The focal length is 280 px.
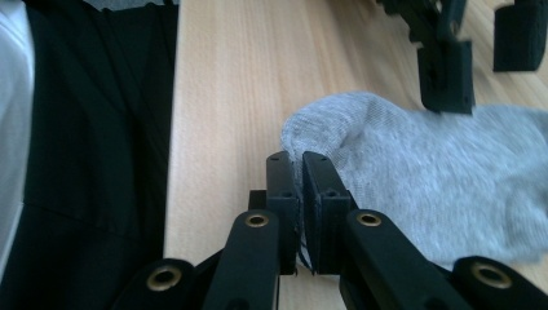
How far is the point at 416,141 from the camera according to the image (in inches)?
5.66

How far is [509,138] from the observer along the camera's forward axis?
0.519 ft

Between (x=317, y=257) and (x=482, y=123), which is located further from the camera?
(x=482, y=123)

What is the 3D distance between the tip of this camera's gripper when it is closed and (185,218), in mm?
51

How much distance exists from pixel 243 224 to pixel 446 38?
136 millimetres

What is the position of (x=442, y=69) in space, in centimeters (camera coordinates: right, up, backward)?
(8.6, 4.3, -14.2)

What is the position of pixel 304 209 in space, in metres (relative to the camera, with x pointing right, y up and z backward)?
(0.010, -0.018, -0.093)

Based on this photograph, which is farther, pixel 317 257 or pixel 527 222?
pixel 527 222

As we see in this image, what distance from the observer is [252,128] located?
0.144 metres

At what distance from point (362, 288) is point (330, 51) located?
149 mm

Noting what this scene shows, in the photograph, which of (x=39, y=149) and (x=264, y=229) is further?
(x=39, y=149)

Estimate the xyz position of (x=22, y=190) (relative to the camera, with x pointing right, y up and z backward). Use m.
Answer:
(-0.139, -0.020, -0.155)

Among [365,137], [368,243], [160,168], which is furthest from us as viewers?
[160,168]

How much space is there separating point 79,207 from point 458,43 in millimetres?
227

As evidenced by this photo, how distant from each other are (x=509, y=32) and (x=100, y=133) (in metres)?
0.268

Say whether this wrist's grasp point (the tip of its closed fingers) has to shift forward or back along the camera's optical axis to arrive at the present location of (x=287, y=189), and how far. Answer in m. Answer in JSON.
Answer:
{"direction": "back", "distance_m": 0.031}

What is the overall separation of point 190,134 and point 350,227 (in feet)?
0.315

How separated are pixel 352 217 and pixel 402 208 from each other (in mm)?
62

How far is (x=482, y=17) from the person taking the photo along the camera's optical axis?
0.218 m

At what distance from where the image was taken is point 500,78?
0.623 ft

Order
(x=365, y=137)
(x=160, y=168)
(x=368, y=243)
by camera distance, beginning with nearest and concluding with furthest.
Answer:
(x=368, y=243) < (x=365, y=137) < (x=160, y=168)

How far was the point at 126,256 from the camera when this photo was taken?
0.573 ft

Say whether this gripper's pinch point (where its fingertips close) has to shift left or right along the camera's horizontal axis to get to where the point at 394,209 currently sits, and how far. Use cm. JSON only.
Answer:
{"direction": "right", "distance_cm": 4.3}

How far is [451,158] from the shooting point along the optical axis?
14.5cm

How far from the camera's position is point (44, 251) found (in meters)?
0.156

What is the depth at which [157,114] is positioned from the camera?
0.217 m

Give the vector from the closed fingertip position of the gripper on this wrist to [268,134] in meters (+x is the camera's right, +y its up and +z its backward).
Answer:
(-0.012, 0.017, -0.031)
